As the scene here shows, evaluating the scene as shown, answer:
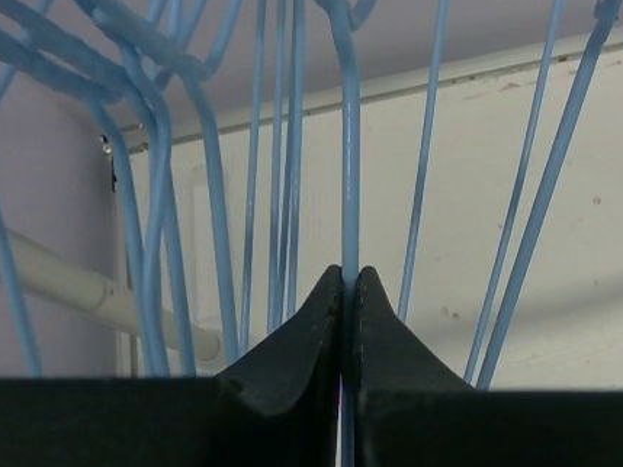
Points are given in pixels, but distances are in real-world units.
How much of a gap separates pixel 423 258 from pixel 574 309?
0.147 meters

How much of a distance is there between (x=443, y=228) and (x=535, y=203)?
92mm

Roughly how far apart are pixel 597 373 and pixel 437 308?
0.152 metres

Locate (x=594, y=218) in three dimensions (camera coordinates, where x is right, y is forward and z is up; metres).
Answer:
(0.273, 0.518, 0.014)

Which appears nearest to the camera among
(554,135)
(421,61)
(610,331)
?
(610,331)

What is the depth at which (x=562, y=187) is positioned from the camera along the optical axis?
0.534 meters

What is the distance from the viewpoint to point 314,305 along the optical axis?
11.6cm

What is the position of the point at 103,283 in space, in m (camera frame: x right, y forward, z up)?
(-0.109, 0.314, -0.026)

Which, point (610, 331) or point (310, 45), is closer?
point (610, 331)

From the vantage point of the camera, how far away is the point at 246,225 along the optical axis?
0.586 metres

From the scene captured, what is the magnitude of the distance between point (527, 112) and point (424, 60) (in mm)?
126

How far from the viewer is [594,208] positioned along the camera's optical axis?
0.521 metres

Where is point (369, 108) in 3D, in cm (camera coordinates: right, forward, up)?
(6.3, 60.4, 13.6)

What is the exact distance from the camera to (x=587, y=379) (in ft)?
1.572

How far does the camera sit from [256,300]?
565 mm

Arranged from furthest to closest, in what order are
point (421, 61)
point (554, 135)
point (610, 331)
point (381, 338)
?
point (421, 61)
point (554, 135)
point (610, 331)
point (381, 338)

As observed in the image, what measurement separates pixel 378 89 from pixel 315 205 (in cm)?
15.0

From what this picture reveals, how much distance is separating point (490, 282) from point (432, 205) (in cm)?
9.6

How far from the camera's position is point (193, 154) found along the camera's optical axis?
0.625 metres

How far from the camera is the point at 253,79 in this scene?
23.28 inches

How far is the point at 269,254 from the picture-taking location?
1.862ft

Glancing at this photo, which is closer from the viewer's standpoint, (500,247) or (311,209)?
(500,247)
